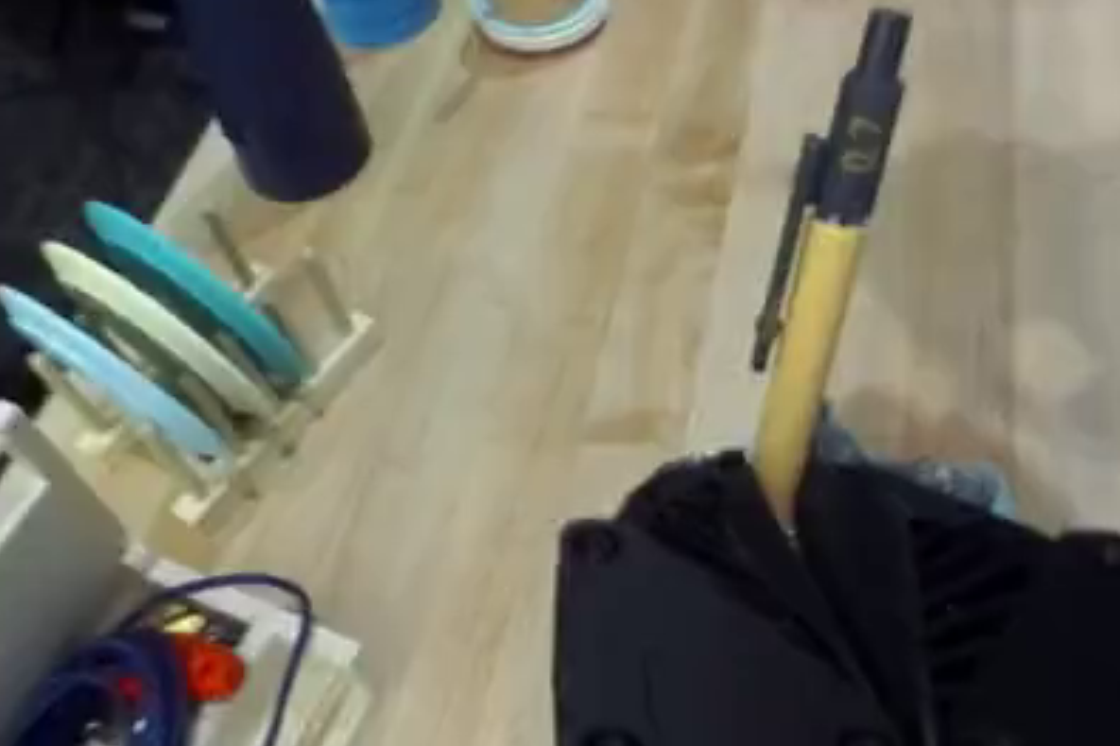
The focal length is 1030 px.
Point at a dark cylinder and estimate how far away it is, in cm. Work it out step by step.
Location: (262, 52)
Edge pixels: (207, 88), (328, 34)
Span in the image = √((328 − 207)² + (88 − 34)²) = 133 px
Actual span ≈ 6.7 cm
Distance from the camera = focal length × actual span ÷ span in the image = 1030 × 6.7 ÷ 133 = 51.9 cm
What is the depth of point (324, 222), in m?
0.560
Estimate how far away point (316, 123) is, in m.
0.544
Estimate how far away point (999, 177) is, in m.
0.516
